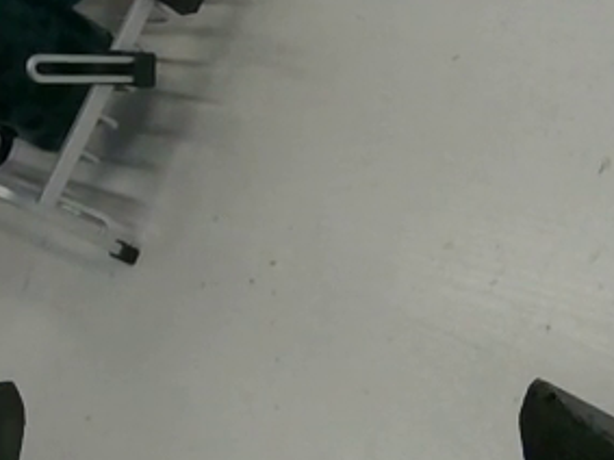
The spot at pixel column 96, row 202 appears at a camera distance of 57 centimetres.
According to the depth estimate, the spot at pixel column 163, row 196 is 52 centimetres from the camera.
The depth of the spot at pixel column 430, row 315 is 36 centimetres.
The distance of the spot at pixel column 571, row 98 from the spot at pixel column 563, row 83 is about 1 centimetre.
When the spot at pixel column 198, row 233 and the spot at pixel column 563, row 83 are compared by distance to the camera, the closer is the spot at pixel column 563, row 83.
